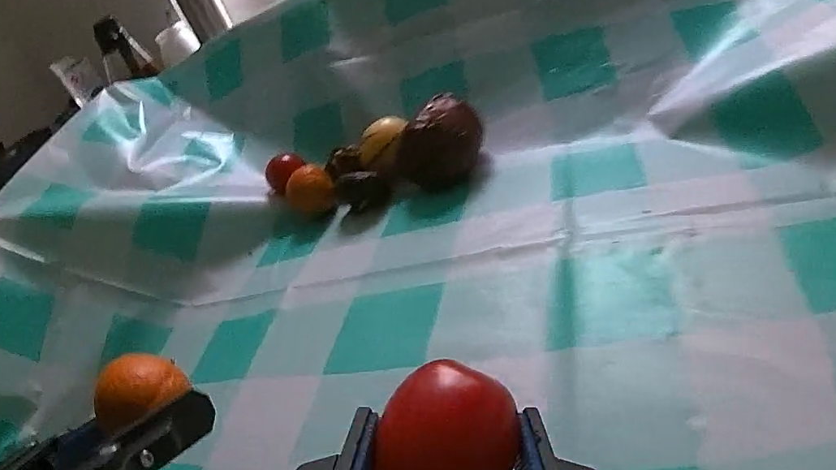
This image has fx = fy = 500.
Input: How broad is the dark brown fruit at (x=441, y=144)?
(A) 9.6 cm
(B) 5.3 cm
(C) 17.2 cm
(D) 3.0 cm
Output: (B)
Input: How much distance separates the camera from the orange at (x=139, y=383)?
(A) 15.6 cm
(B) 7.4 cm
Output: (A)
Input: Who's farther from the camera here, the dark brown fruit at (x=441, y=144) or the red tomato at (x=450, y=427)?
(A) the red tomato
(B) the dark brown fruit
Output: (B)
